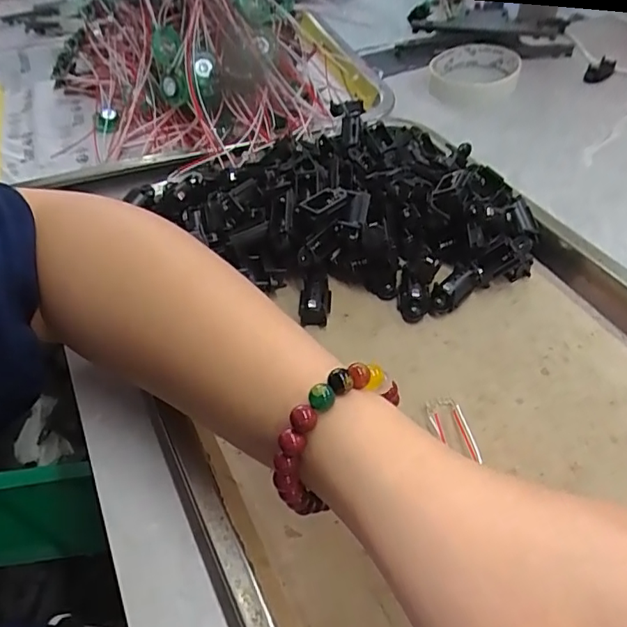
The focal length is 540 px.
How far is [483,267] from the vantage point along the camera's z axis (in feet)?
1.034

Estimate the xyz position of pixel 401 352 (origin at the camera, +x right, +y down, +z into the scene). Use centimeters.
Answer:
(4.8, 2.2, 29.5)

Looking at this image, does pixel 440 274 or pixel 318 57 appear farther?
pixel 318 57

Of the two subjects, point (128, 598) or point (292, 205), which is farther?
point (292, 205)

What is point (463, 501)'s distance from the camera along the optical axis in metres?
0.135

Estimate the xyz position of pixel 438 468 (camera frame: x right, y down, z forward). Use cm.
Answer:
(3.3, 4.2, 14.4)

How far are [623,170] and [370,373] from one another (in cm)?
33.5

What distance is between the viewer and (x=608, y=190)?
1.257 feet

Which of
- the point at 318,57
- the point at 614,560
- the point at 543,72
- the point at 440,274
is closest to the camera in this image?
the point at 614,560

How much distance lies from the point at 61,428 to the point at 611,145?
29.41 inches

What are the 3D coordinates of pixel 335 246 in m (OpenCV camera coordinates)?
(0.013, -0.040, 0.321)

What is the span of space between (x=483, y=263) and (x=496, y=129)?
7.11 inches

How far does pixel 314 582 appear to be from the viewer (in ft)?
0.710

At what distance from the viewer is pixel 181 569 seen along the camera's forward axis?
228 millimetres

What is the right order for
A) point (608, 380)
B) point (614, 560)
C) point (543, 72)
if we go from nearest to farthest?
point (614, 560) → point (608, 380) → point (543, 72)

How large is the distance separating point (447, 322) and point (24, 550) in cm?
61.8

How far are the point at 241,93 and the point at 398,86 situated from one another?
16.7cm

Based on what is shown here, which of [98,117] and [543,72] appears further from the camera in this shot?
[543,72]

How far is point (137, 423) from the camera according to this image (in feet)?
0.893

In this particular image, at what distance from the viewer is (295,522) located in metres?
0.233

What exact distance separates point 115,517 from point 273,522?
73 mm

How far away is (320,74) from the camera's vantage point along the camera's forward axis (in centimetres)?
44.3

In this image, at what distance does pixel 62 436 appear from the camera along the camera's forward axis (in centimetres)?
76.1
